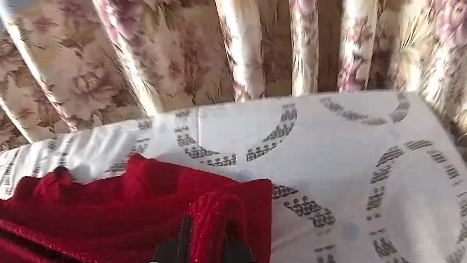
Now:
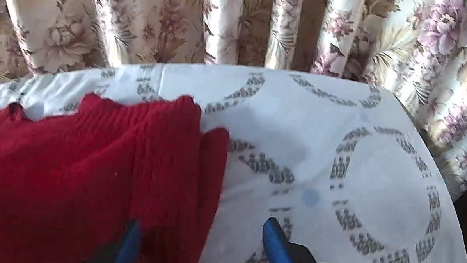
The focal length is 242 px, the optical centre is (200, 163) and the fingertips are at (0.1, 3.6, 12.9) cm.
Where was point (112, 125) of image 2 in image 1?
[164, 188]
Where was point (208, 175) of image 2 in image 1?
[258, 230]
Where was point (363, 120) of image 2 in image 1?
[394, 139]
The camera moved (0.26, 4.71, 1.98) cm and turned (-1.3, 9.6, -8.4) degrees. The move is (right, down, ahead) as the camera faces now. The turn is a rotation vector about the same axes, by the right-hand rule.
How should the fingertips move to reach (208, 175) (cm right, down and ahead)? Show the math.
Same point in image 1: (258, 230)
Lens distortion: too large to triangulate
Estimated depth ≈ 17.3 cm
Right of the camera = (x - centre x) * depth / focal length = (208 - 200) * 17.3 / 242 = 0.6 cm
Down from the camera = (y - centre y) * depth / focal length = (175 - 163) * 17.3 / 242 = 0.9 cm
Offset = (right, down, depth) - fingertips = (0.6, 0.9, 17.3) - (0.1, 3.6, 12.9) = (0.5, -2.7, 4.4) cm
Would the fingertips close on that exact spot? no
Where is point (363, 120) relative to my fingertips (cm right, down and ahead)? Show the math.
Same point in image 1: (394, 139)
Lens distortion: too large to triangulate
Estimated depth ≈ 23.6 cm
Right of the camera ≈ 19.4 cm
Down from the camera ≈ -5.0 cm
Offset = (right, down, depth) - fingertips = (19.4, -5.0, 23.6) - (0.1, 3.6, 12.9) = (19.3, -8.6, 10.7) cm
Would the fingertips close on that exact spot? no
